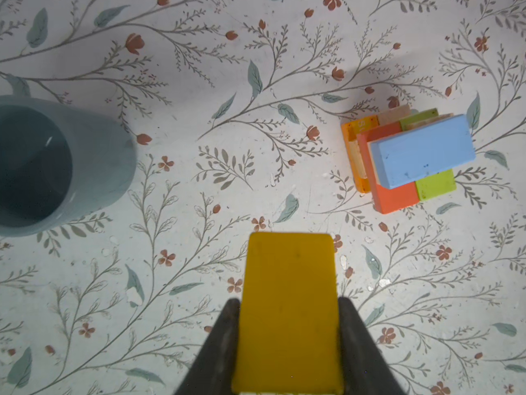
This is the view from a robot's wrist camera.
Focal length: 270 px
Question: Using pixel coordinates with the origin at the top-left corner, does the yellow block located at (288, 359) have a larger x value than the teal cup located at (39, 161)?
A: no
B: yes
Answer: B

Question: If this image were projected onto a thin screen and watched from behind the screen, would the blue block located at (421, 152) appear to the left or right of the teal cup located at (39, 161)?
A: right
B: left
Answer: B

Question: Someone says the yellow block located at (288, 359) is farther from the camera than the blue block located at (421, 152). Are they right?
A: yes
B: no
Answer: B

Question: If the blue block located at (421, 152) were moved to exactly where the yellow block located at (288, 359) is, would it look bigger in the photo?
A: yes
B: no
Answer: A

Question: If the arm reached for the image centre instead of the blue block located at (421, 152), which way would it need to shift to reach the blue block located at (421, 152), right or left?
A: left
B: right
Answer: B

